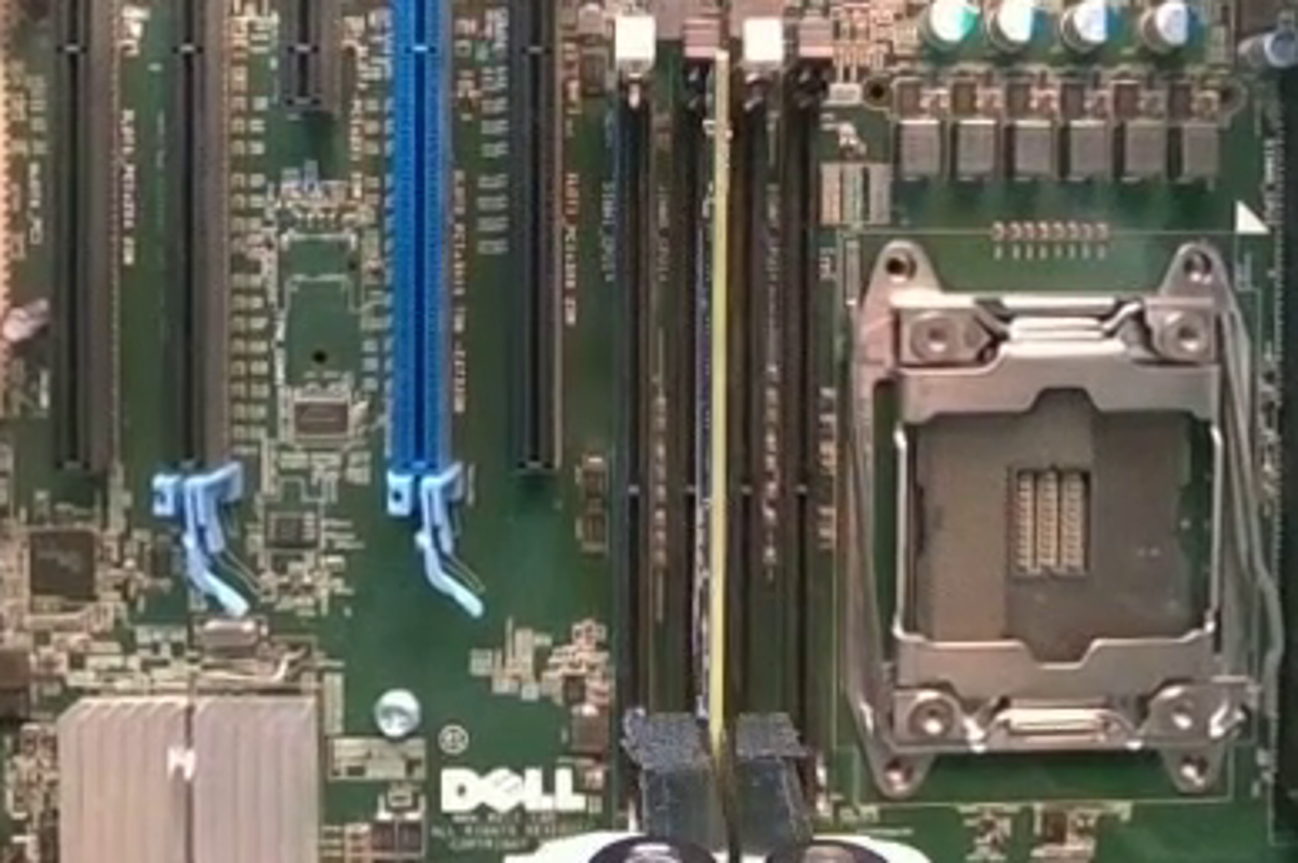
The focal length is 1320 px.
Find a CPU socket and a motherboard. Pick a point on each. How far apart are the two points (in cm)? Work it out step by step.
CPU socket: pixel (1038, 480), depth ≈ 24.5 cm
Motherboard: pixel (490, 259), depth ≈ 24.3 cm
Gap across the image ≈ 11.0 cm
Depth gap = 24.5 - 24.3 = 0.2 cm
Straight-line distance = sqrt(gap across the image^2 + depth gap^2) = sqrt(11.0^2 + 0.2^2) = 11.0 cm
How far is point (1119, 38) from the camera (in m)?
0.246
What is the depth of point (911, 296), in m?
0.244
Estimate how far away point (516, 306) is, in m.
0.239
